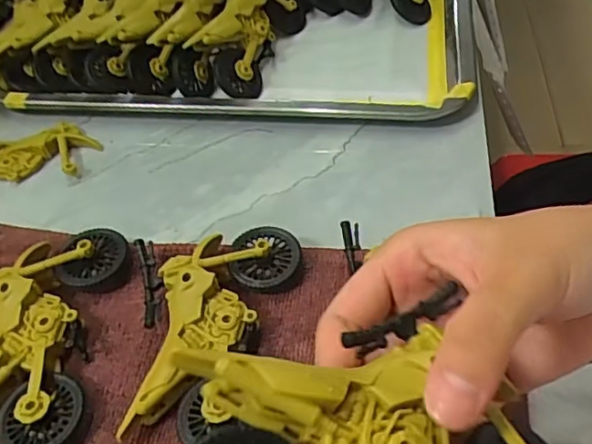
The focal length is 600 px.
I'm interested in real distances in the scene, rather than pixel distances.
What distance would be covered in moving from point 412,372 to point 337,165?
0.719 feet

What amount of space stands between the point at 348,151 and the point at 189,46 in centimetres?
12.8

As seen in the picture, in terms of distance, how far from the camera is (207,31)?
401mm

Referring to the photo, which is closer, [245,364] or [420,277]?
[245,364]

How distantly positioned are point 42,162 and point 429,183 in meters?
0.245

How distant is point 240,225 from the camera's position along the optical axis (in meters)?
0.353

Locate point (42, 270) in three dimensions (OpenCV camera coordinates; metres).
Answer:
(-0.126, 0.024, 0.311)

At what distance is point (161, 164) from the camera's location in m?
0.391

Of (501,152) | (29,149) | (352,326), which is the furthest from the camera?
(501,152)

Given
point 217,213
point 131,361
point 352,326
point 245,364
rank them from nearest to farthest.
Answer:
point 245,364, point 352,326, point 131,361, point 217,213

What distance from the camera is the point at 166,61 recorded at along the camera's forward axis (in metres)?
0.418

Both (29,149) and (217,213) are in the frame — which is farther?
(29,149)

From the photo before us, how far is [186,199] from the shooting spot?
0.368m

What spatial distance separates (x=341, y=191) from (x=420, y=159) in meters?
0.058

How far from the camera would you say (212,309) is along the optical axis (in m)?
0.289

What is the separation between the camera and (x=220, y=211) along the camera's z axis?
1.180 ft

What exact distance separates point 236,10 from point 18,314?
0.806 ft

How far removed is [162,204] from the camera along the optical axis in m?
0.367

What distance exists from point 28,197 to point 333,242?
0.188 metres

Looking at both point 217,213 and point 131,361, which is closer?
point 131,361

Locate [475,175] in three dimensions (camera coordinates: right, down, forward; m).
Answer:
(0.110, -0.028, 0.361)

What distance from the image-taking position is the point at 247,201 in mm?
363

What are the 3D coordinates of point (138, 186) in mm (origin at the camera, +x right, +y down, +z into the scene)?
(-97, -22, 380)
